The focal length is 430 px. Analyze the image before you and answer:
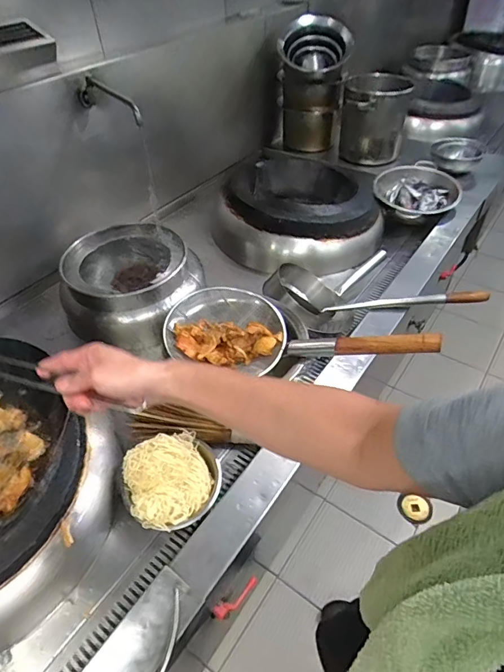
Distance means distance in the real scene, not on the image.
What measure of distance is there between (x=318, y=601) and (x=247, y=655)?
0.766ft

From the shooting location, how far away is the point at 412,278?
124.0 centimetres

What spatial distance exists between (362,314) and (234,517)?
534 millimetres

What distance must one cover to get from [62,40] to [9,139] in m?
0.31

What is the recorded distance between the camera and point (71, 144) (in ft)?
3.51

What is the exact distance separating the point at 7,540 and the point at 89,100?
2.979ft

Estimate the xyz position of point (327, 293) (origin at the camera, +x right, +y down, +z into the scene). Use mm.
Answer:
(184, -104, 1058)

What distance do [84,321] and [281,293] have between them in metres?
0.46

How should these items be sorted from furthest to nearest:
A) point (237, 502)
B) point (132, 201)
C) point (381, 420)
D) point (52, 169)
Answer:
point (132, 201) > point (52, 169) > point (237, 502) > point (381, 420)

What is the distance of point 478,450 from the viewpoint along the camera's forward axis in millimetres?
272

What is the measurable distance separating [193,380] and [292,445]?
0.400ft

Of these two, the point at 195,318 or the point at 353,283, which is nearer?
the point at 195,318

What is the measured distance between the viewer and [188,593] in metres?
0.62

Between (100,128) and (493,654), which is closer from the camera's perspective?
(493,654)

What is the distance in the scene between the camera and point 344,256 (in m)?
1.15

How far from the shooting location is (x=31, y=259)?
1072mm

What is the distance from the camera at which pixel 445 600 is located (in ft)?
0.68

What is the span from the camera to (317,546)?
4.157ft

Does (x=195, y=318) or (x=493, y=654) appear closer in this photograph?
(x=493, y=654)

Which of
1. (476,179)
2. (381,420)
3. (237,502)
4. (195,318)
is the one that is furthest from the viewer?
(476,179)

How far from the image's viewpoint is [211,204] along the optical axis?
1.28 metres

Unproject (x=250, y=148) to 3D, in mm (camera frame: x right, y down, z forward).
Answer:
(-7, -640, 1481)

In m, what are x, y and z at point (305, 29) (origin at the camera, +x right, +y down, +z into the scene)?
(0.144, -0.832, 1.176)
